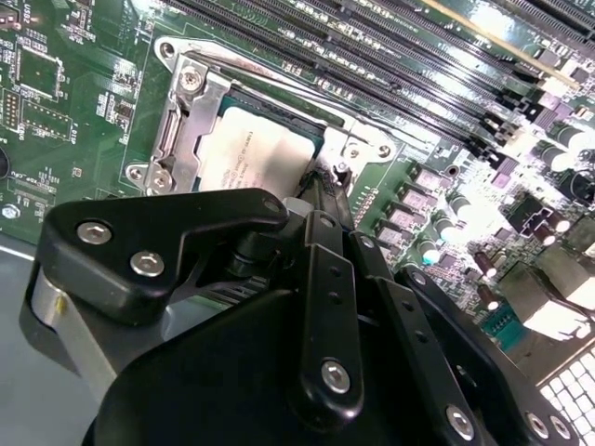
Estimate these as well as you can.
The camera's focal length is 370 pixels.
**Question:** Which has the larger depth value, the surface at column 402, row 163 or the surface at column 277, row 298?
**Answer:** the surface at column 402, row 163

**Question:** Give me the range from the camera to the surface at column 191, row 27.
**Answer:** 5.3 inches

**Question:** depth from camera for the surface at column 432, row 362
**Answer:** 3.1 inches

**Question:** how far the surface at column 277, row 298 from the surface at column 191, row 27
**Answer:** 4.2 inches

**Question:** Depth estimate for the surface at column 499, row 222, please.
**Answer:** 6.8 inches

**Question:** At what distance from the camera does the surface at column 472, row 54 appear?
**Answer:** 5.3 inches

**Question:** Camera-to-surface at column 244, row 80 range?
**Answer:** 5.6 inches

